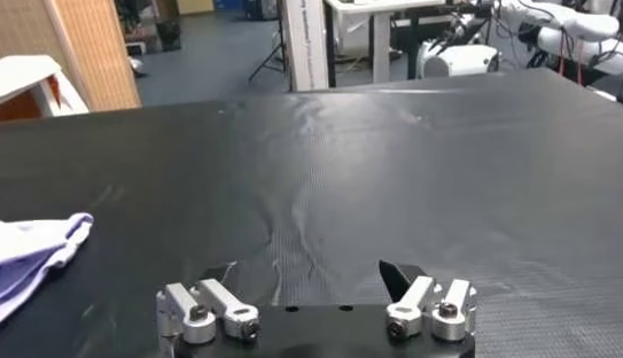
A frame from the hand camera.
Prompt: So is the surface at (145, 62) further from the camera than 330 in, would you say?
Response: no

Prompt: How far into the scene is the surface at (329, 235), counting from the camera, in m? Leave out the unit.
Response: 0.315

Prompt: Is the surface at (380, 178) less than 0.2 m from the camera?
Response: no

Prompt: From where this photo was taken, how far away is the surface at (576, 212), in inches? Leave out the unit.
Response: 12.5

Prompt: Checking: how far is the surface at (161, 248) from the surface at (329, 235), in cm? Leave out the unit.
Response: 14.4

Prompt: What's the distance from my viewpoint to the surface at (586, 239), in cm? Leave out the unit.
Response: 29.2

